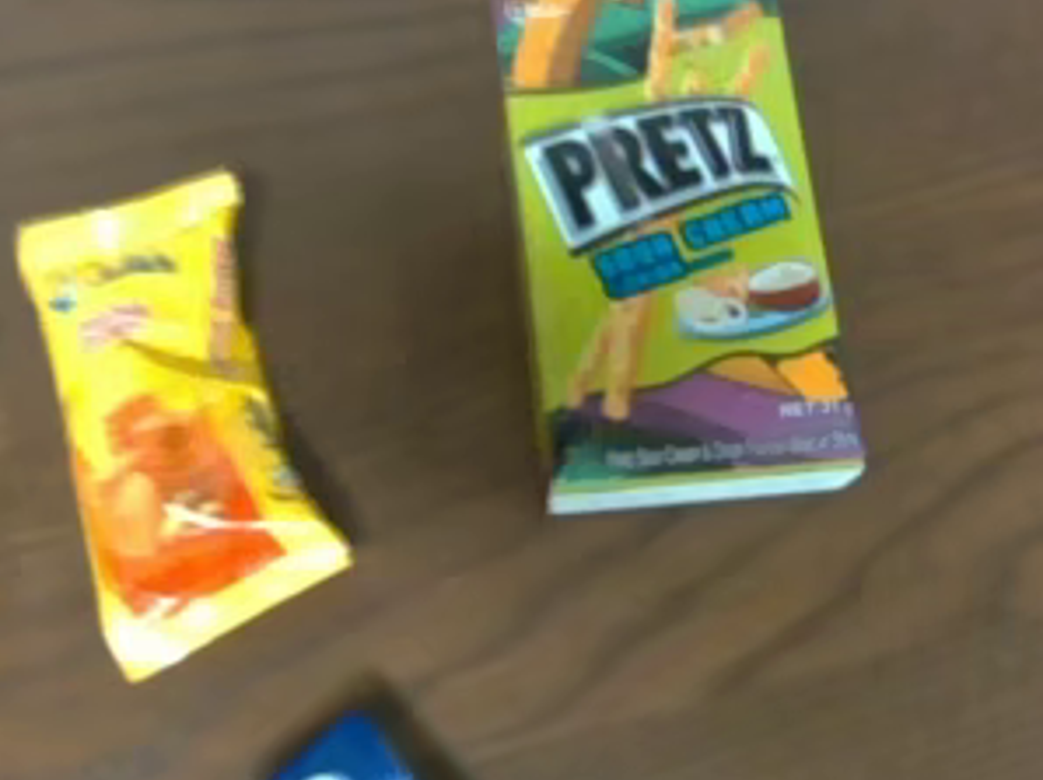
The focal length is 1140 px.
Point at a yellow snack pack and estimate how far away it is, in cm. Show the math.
Location: (215, 540)
Opposite edges: (70, 455), (272, 399)
Size in the image = sqrt((272 - 70)^2 + (455 - 399)^2) = 210 px
Actual size: about 5.4 cm
Depth = focal length * actual size / size in the image = 1140 * 5.4 / 210 = 29.3 cm
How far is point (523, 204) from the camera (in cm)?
29.7
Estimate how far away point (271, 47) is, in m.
0.344
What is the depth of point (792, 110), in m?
0.302
